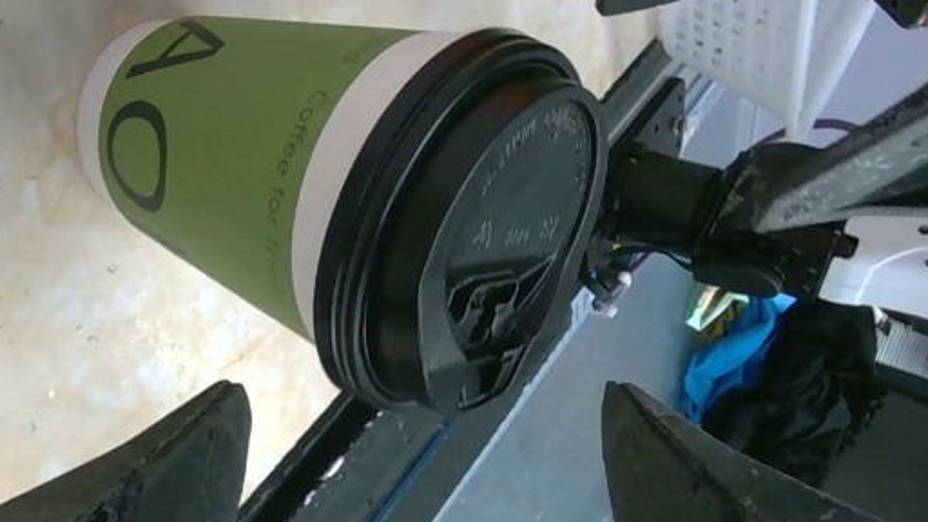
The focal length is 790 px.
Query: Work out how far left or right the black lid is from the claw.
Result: 0.5 centimetres to the right
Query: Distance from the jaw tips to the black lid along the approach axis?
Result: ~2.1 centimetres
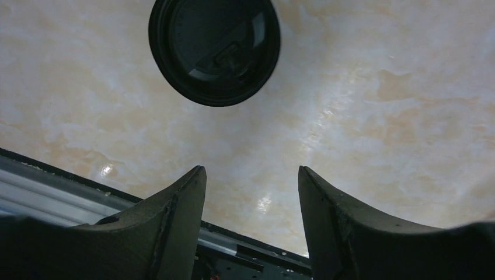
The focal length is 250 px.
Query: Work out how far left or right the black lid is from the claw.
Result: 2.8 centimetres to the left
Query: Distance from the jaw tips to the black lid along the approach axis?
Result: ~10.2 centimetres
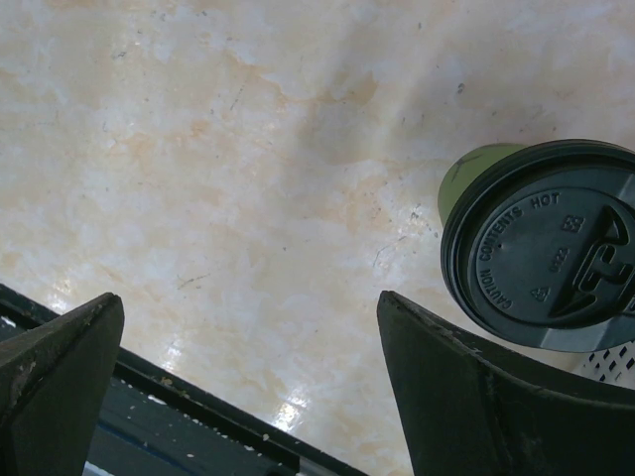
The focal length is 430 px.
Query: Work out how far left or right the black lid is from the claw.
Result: 12.2 centimetres to the right
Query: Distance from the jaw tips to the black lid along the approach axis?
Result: ~2.7 centimetres
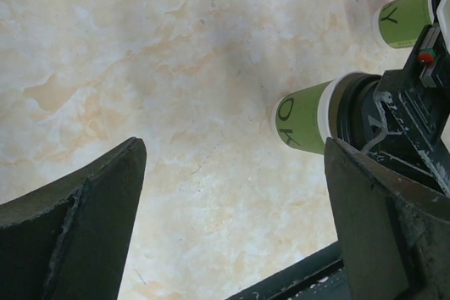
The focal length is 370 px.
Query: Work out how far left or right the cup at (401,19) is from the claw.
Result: 21.6 centimetres to the right
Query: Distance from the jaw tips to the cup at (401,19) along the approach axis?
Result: ~30.3 centimetres
